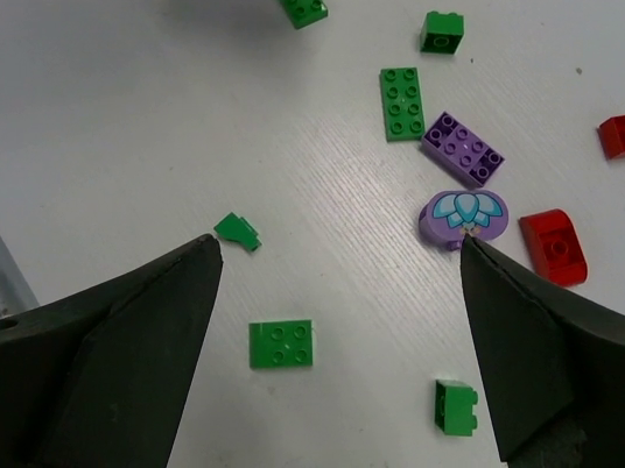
<question>A curtain is raised over the photo from its bottom edge. Which of the green lego at (301,1) or the purple brick at (450,144) gets covered first?</question>
<answer>the purple brick</answer>
<question>If a flashlight at the green lego at (301,1) were aimed straight at the purple brick at (450,144), which way across the photo would its beam point, right or left?</question>
<answer>right</answer>
<question>Would the purple brick at (450,144) have to move rightward in the image to sit directly above or below the green lego at (301,1)?</question>
<answer>no</answer>
